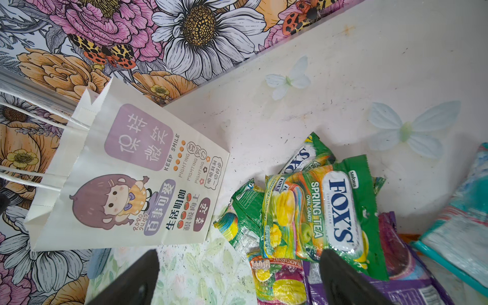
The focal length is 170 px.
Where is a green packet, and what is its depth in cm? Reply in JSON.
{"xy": [319, 203], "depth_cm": 23.7}
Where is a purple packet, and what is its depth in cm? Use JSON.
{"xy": [412, 287], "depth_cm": 17.8}
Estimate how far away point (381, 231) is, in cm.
20.7
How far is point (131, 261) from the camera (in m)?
0.511
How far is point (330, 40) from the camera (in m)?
0.372
